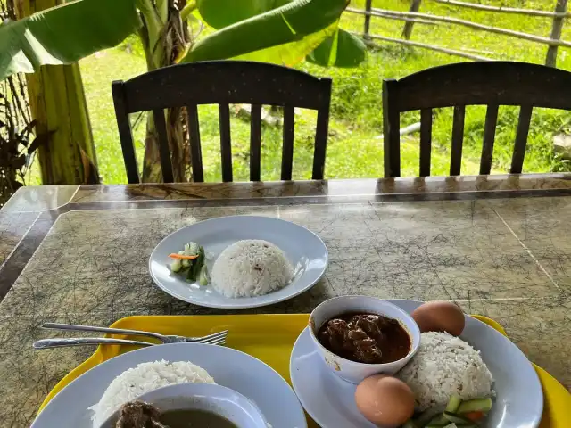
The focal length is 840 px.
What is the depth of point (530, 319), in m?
0.970
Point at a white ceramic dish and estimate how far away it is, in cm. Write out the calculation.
Location: (227, 235)
Edge pixels: (149, 264), (326, 251)
Size in the image = √((326 - 149)² + (264 - 251)²) = 177 px
True size ≈ 22.9 cm
Depth = focal length · true size / size in the image = 840 · 22.9 / 177 = 108.7 cm
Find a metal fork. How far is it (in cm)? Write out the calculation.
Location: (110, 341)
Edge pixels: (35, 342), (224, 339)
Size in the image = √((224 - 35)² + (342 - 339)²) = 189 px
True size ≈ 20.7 cm
Depth = focal length · true size / size in the image = 840 · 20.7 / 189 = 92.0 cm
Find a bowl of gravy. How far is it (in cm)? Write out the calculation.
Location: (363, 336)
Edge pixels: (309, 327), (418, 344)
Size in the image = √((418 - 309)² + (344 - 327)²) = 110 px
True size ≈ 11.2 cm
Depth = focal length · true size / size in the image = 840 · 11.2 / 110 = 85.5 cm
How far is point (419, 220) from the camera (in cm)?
119.1
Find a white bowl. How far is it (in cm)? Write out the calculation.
Location: (360, 307)
Edge pixels: (310, 325), (417, 345)
Size in the image = √((417 - 310)² + (345 - 325)²) = 109 px
True size ≈ 11.4 cm
Depth = focal length · true size / size in the image = 840 · 11.4 / 109 = 87.9 cm
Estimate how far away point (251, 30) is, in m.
1.458
